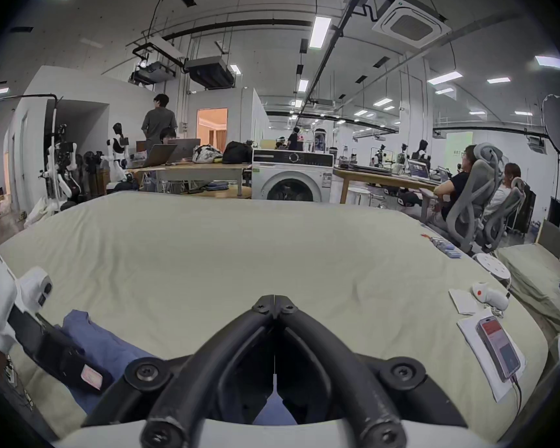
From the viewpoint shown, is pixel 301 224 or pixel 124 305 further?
pixel 301 224

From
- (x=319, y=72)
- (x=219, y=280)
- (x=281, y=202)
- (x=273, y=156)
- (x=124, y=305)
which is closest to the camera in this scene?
(x=124, y=305)

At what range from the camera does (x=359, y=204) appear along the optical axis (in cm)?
216.9

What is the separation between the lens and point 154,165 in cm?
122.5

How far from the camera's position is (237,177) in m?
1.373

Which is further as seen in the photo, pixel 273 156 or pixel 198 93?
pixel 198 93

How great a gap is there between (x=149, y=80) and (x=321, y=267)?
6805 mm

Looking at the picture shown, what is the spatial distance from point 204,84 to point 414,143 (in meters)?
7.101

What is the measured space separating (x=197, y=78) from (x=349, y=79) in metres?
6.575

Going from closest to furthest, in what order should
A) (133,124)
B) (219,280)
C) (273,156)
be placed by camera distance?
(219,280), (273,156), (133,124)

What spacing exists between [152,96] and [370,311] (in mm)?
7050

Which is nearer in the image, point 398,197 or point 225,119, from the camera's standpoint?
point 398,197

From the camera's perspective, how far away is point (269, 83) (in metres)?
6.606

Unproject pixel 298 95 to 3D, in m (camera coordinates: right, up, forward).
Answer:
(0.896, 5.773, 6.960)

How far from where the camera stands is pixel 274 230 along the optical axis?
0.612 meters

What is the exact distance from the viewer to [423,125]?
14.482ft

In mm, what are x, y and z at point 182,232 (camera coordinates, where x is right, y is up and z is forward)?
(-313, -31, 540)

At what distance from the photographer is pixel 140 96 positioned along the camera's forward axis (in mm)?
3529

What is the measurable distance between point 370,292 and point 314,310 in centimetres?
13.3

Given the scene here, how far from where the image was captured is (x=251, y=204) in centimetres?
94.4

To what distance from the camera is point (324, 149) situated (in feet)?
4.195

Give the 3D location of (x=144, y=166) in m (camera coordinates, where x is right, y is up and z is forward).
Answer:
(-1.025, 0.429, 1.104)

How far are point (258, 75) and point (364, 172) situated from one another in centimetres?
803.0
